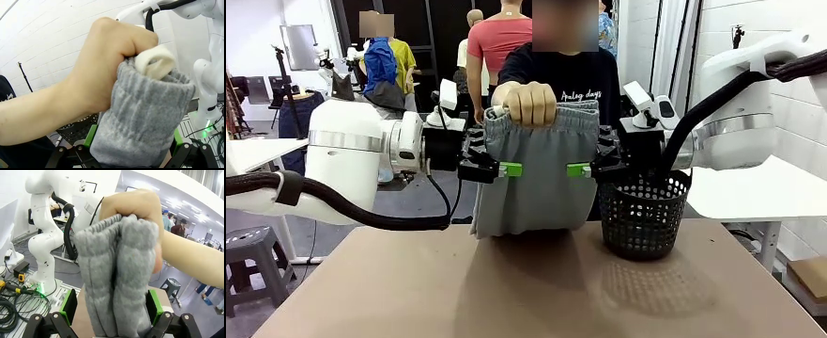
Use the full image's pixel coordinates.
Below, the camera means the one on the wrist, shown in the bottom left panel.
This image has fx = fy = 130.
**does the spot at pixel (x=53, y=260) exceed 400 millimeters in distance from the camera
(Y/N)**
Y.

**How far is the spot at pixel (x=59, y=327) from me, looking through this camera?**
7.8 centimeters.

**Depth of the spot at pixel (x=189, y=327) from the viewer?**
7.1 centimeters.

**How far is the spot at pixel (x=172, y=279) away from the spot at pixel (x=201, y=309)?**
116.5 centimeters.

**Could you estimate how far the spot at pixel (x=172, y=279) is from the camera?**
220.5 centimeters.

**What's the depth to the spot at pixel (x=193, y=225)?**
595.5 centimeters.

